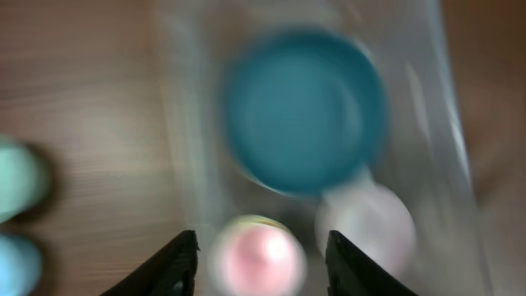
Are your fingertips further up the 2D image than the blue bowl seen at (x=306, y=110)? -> no
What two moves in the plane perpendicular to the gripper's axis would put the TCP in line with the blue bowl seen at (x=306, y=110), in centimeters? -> 5.8cm to the right and 4.3cm down
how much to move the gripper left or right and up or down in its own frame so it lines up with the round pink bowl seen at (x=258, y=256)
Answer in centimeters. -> 0.5cm to the left and 13.1cm down
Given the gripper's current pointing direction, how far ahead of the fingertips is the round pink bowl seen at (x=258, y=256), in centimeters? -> 11.2cm
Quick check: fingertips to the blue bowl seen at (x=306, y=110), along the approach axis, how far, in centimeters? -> 28.5cm
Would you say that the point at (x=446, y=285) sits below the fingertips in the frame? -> yes
